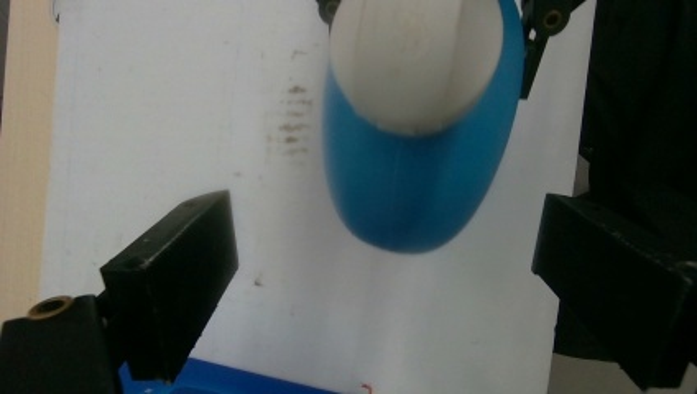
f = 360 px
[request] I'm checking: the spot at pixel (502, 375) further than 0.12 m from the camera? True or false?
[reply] true
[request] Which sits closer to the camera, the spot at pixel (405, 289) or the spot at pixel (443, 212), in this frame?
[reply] spot at pixel (443, 212)
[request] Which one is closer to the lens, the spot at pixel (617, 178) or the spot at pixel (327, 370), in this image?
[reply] spot at pixel (327, 370)
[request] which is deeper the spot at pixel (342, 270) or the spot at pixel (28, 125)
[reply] spot at pixel (28, 125)
